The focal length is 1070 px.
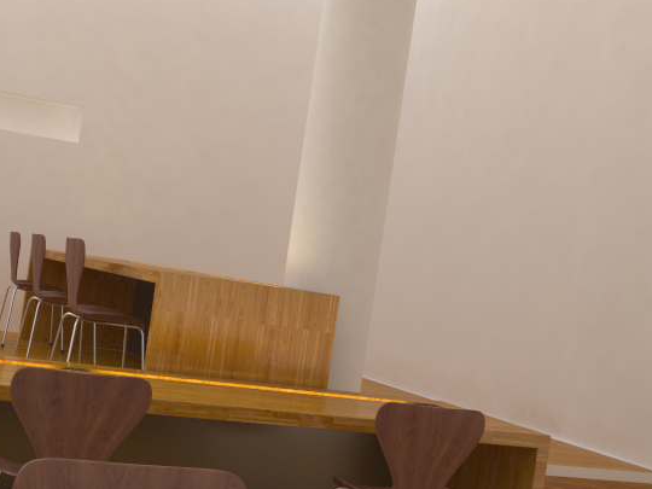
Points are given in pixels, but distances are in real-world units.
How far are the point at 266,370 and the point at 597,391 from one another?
6.94ft

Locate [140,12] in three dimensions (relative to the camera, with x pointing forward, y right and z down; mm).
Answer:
(7675, -1331, -1662)

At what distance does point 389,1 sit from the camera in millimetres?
4872

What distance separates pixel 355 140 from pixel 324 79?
1.08ft

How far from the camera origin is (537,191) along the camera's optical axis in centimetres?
629

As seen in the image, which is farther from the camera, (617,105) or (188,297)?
(617,105)

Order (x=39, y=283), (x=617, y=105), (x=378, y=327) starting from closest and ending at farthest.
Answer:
(x=39, y=283), (x=617, y=105), (x=378, y=327)

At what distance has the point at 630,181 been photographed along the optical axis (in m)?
5.57

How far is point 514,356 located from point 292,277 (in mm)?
1898

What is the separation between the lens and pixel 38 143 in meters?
7.39

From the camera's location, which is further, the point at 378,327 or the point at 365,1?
the point at 378,327

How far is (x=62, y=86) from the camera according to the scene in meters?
7.46

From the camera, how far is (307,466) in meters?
4.24

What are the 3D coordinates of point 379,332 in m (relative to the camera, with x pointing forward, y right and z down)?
(7.78, 0.39, 0.64)

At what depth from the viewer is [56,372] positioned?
282cm

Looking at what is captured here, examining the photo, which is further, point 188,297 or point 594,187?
point 594,187

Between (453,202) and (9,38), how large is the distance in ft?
10.6

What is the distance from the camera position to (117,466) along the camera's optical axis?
5.56ft

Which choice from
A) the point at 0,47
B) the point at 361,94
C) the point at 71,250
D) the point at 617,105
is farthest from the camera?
the point at 0,47

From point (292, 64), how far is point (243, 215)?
3.96 ft

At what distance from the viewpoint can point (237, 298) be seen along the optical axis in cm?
416

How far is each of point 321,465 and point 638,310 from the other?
6.51 ft

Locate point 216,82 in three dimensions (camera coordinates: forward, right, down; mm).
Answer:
(7925, -810, -1194)
